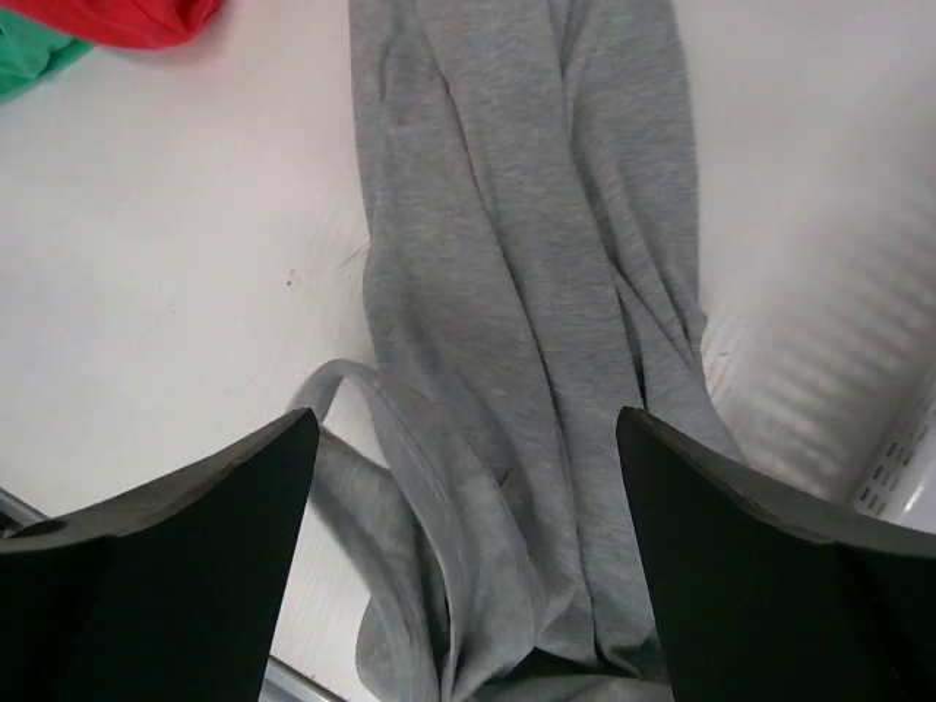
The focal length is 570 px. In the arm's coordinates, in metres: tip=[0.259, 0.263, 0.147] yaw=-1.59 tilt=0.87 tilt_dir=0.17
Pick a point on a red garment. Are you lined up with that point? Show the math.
Red garment: at (119, 22)
Spot straight below the gripper: (520, 389)
Gap right in the picture: about -0.186 m
Gap up in the picture: about 0.170 m
Picture right, in the arm's axes = (cos(yaw), sin(yaw)) = (cos(-1.59), sin(-1.59)) = (-0.019, -1.000)
Picture up, in the arm's axes = (-sin(yaw), cos(yaw)) = (1.000, -0.019)
Move = gap right * picture right + gap up * picture up = -0.186 * (-0.019, -1.000) + 0.170 * (1.000, -0.019) = (0.174, 0.183) m
Target = tip + move = (0.259, 0.263) + (0.174, 0.183) = (0.433, 0.446) m
Distance to move = sqrt(0.174^2 + 0.183^2) = 0.253 m
Lined up (within 0.02 m)? 0.253 >= 0.02, so no
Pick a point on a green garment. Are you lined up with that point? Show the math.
Green garment: at (34, 50)
Spot straight below the gripper: (520, 389)
Gap right in the picture: about -0.268 m
Gap up in the picture: about 0.180 m
Picture right, in the arm's axes = (cos(yaw), sin(yaw)) = (cos(-1.59), sin(-1.59)) = (-0.019, -1.000)
Picture up, in the arm's axes = (-sin(yaw), cos(yaw)) = (1.000, -0.019)
Move = gap right * picture right + gap up * picture up = -0.268 * (-0.019, -1.000) + 0.180 * (1.000, -0.019) = (0.185, 0.265) m
Target = tip + move = (0.259, 0.263) + (0.185, 0.265) = (0.444, 0.528) m
Distance to move = sqrt(0.185^2 + 0.265^2) = 0.323 m
Lined up (within 0.02 m)? 0.323 >= 0.02, so no
